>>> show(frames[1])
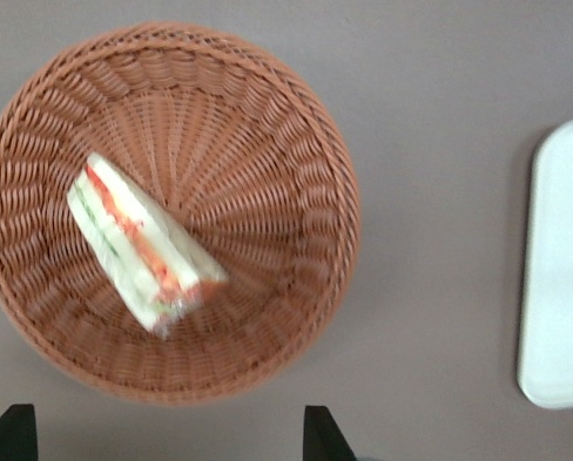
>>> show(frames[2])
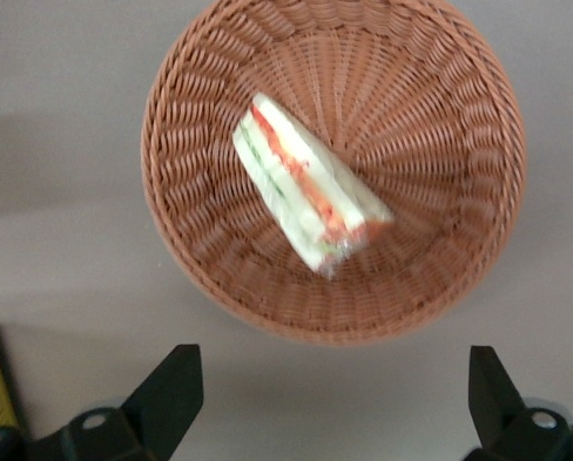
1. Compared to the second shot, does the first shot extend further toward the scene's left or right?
right
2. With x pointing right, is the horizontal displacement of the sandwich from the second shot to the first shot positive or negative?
negative
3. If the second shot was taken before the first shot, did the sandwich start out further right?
yes
